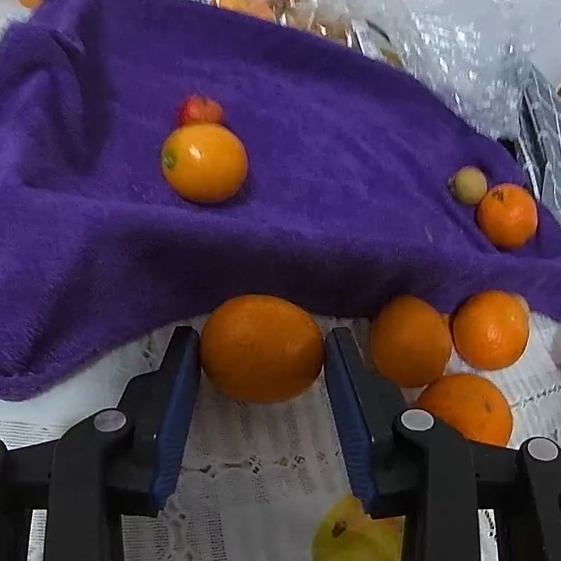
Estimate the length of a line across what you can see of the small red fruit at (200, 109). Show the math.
True size ≈ 2.0 cm
Endpoints: (178, 111), (221, 108)
Size in pixels = √((221 − 178)² + (111 − 108)²) = 43 px
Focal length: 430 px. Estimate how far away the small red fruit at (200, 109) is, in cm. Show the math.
Distance = focal length × true size ÷ size in pixels = 430 × 2.0 ÷ 43 = 20.0 cm
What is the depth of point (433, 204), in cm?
25.5
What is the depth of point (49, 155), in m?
0.128
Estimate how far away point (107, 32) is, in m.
0.225
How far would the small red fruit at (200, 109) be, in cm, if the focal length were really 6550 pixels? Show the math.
Distance = focal length × true size ÷ size in pixels = 6550 × 2.0 ÷ 43 = 304.7 cm
